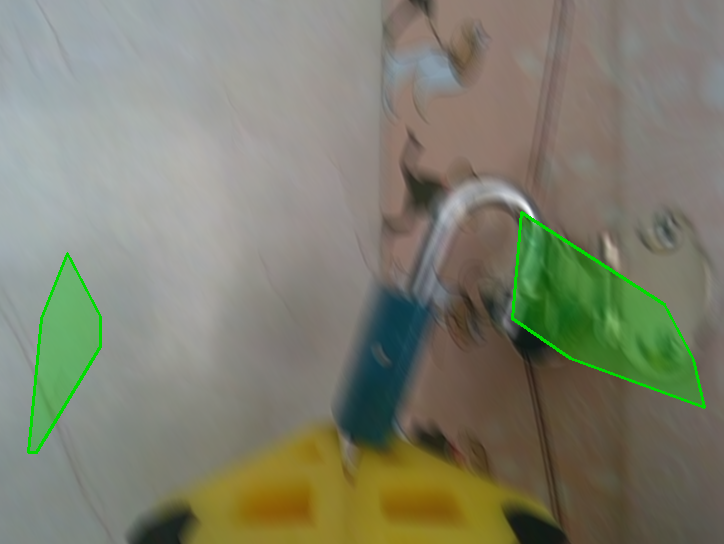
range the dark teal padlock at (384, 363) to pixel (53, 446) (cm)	7
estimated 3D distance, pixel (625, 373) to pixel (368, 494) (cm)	4
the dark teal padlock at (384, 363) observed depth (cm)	8
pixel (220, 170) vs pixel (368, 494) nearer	pixel (368, 494)
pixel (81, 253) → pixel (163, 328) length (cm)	2
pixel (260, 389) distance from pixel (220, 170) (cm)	5
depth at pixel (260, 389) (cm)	12
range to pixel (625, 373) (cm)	7
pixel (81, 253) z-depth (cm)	10
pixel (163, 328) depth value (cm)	11
